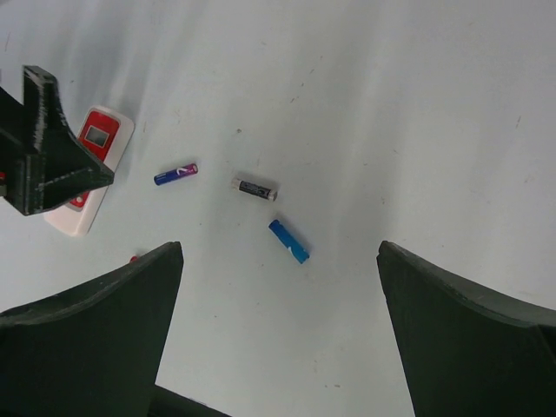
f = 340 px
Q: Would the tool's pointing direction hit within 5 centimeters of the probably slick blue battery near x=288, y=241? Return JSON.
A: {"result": false}
